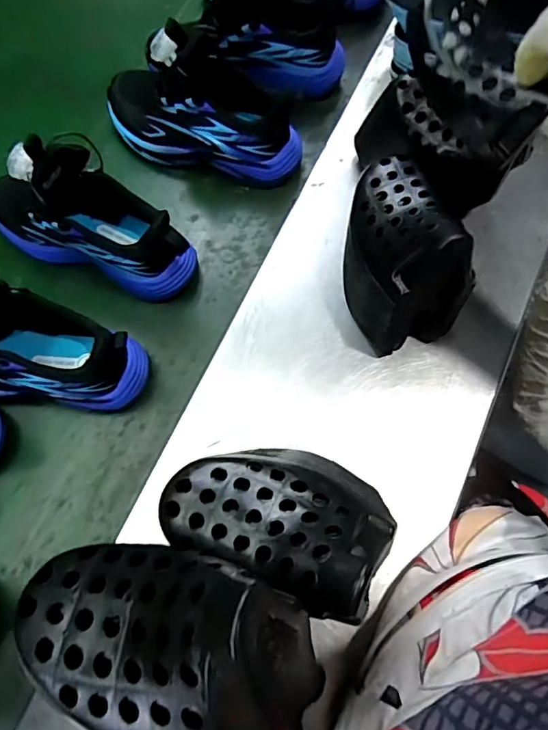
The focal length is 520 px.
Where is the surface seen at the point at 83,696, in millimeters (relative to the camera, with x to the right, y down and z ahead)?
(-78, 136, 212)

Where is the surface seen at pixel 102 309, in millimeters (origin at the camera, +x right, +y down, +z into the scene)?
(-164, -53, 498)

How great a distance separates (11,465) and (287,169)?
381 mm

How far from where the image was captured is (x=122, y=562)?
0.779 ft

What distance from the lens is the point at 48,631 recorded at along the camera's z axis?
0.225 m

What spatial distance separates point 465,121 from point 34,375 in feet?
1.196

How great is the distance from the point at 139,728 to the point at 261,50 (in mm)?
554

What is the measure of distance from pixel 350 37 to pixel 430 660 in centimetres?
59.0

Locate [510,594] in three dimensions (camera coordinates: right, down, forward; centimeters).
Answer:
(15.3, 14.9, 33.6)

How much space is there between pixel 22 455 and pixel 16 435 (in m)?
0.019

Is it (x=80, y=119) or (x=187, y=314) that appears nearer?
(x=187, y=314)

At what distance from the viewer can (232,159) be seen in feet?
1.671

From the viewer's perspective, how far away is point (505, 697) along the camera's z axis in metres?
0.217

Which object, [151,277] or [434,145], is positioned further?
[151,277]

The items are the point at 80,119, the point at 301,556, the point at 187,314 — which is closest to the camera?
the point at 301,556

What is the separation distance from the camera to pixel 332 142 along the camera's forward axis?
524mm

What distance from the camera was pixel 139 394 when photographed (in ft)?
1.542

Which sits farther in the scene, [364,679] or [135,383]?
[135,383]

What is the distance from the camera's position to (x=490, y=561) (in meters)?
0.373

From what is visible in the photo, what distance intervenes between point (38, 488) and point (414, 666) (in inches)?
13.04

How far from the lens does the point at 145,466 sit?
0.453 metres

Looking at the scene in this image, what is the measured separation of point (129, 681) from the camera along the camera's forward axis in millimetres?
208

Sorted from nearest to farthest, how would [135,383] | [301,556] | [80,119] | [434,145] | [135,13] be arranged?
[301,556]
[434,145]
[135,383]
[80,119]
[135,13]
